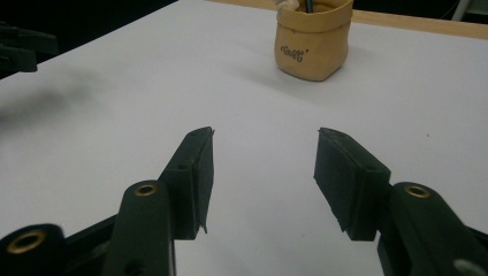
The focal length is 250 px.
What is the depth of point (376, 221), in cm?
7.5
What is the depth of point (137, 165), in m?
0.24
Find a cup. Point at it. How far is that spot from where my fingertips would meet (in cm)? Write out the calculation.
Where the fingertips would meet: pixel (263, 152), depth ≈ 11.2 cm
Cup: pixel (313, 40), depth ≈ 25.4 cm
Ahead = object depth − fingertip depth = 25.4 − 11.2 = 14.2 cm
Right of the fingertips ≈ 6.2 cm
Down from the fingertips ≈ -10.5 cm
Total distance = √(ahead² + right² + down²) = √(14.2² + 6.2² + (-10.5)²) = 18.7 cm
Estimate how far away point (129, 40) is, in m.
0.48
